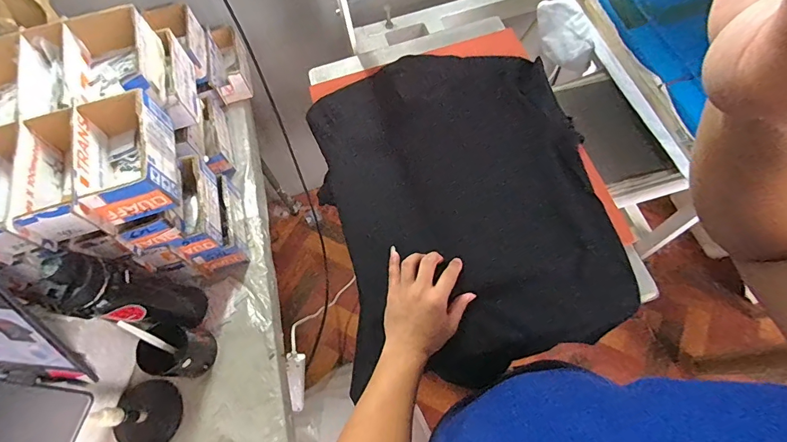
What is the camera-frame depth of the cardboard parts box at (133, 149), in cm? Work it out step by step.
Opposite edges: (126, 92), (126, 222)
Actual span across the line of sight ~ 17.4 cm
Apparent span = 222 - 92 = 130 px
Focal length ~ 410 px
Distance from the camera = focal length * actual span / apparent span = 410 * 17.4 / 130 = 54.9 cm
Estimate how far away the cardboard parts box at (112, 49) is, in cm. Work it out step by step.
Opposite edges: (106, 9), (161, 105)
Actual span across the line of sight ~ 16.6 cm
Apparent span = sqrt((161 - 106)**2 + (105 - 9)**2) = 111 px
Distance from the camera = focal length * actual span / apparent span = 410 * 16.6 / 111 = 61.3 cm
